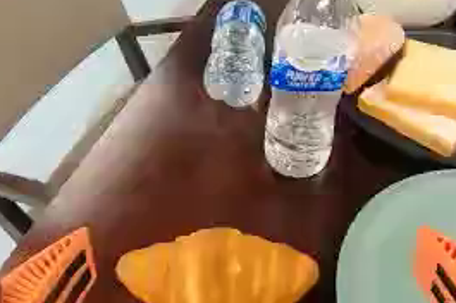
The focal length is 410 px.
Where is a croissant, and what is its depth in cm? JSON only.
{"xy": [215, 278], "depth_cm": 26.7}
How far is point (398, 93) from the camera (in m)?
0.422
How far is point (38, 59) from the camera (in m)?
0.634
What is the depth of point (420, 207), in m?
0.342
